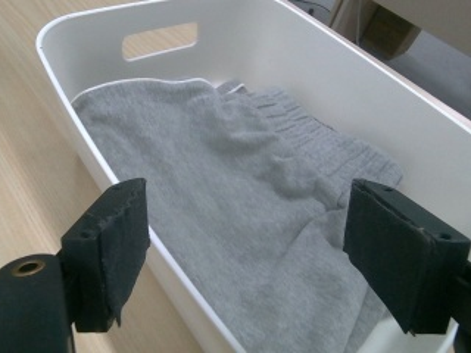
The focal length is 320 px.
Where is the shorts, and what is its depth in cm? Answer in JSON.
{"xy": [230, 191], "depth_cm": 22.6}
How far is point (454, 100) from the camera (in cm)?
177.7
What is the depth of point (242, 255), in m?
0.205
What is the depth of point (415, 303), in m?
0.069
